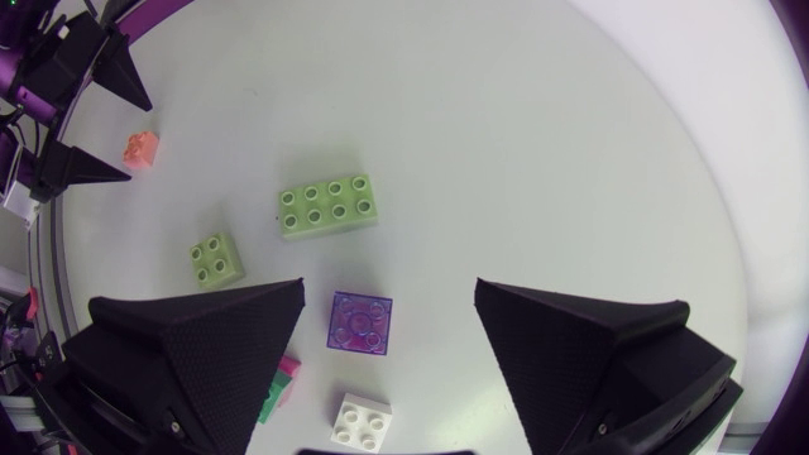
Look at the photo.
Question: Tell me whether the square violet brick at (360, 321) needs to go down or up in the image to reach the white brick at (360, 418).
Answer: down

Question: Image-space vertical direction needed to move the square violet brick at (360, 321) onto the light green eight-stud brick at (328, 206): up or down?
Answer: up

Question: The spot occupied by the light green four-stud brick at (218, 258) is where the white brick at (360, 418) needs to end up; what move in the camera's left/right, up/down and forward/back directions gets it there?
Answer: left 3.8 inches; up 3.7 inches; forward 1.0 inches

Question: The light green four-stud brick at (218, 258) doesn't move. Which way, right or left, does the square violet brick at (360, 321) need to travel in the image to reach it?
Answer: left

